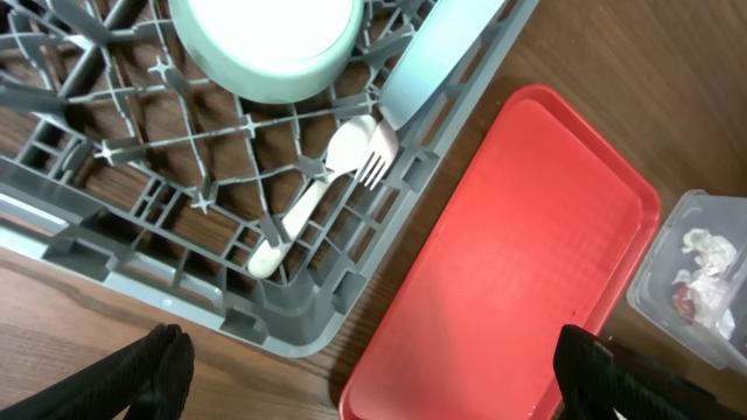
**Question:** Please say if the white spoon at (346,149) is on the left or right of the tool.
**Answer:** Left.

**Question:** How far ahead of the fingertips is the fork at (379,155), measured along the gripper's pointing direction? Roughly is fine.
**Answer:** 20 cm.

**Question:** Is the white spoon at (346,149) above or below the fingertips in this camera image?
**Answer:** Above.

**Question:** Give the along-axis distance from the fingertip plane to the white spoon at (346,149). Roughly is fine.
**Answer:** 22 cm.

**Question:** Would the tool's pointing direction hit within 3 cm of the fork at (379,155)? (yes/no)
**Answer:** Yes.

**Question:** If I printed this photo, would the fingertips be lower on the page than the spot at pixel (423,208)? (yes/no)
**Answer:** Yes.

